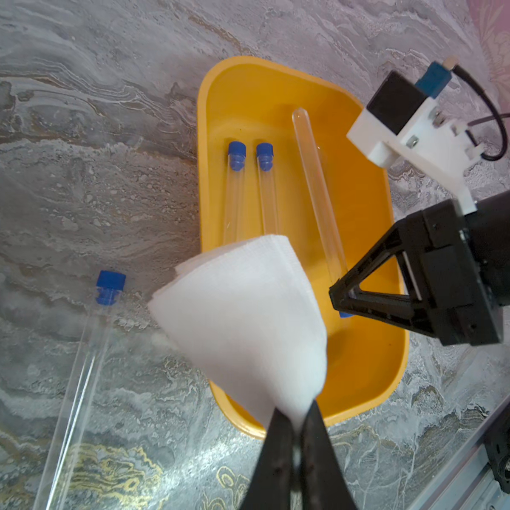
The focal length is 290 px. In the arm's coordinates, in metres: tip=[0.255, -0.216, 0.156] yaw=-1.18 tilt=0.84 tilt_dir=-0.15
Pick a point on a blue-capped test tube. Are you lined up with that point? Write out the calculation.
Blue-capped test tube: at (236, 151)
Going straight down, the gripper lands at: (202, 360)
Gap right in the picture ≈ 0.014 m
Gap up in the picture ≈ 0.161 m
Picture right, in the arm's axes = (cos(yaw), sin(yaw)) = (cos(-1.18), sin(-1.18)) = (0.381, -0.925)
Picture up, in the arm's axes = (-sin(yaw), cos(yaw)) = (0.925, 0.381)
Move = gap right × picture right + gap up × picture up = 0.014 × (0.381, -0.925) + 0.161 × (0.925, 0.381) = (0.154, 0.048) m
Goal = tip + move = (0.255, -0.216) + (0.154, 0.048) = (0.409, -0.168) m
Distance to move = √(0.154² + 0.048²) = 0.161 m
Lined up (within 0.02 m)? 0.161 ≥ 0.02, so no
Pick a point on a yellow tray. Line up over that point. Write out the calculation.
Yellow tray: at (250, 94)
Going straight down, the gripper lands at: (202, 360)
Gap right in the picture ≈ 0.017 m
Gap up in the picture ≈ 0.198 m
Picture right, in the arm's axes = (cos(yaw), sin(yaw)) = (cos(-1.18), sin(-1.18)) = (0.381, -0.925)
Picture up, in the arm's axes = (-sin(yaw), cos(yaw)) = (0.925, 0.381)
Move = gap right × picture right + gap up × picture up = 0.017 × (0.381, -0.925) + 0.198 × (0.925, 0.381) = (0.190, 0.060) m
Goal = tip + move = (0.255, -0.216) + (0.190, 0.060) = (0.445, -0.156) m
Distance to move = √(0.190² + 0.060²) = 0.199 m
Lined up before moving (within 0.02 m)? 0.199 ≥ 0.02, so no
